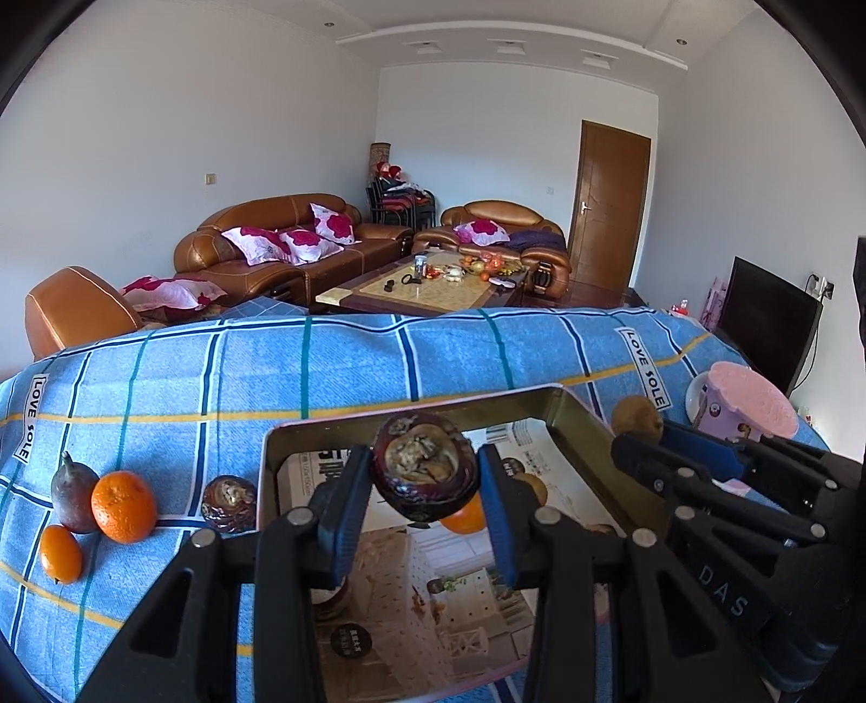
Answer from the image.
Horizontally in the image, the blue checked cloth @ (176, 406) is, relative to the dark purple-brown fruit @ (425, 469), to the left.
the blue checked cloth @ (176, 406) is the destination; in depth from the camera, the dark purple-brown fruit @ (425, 469) goes farther
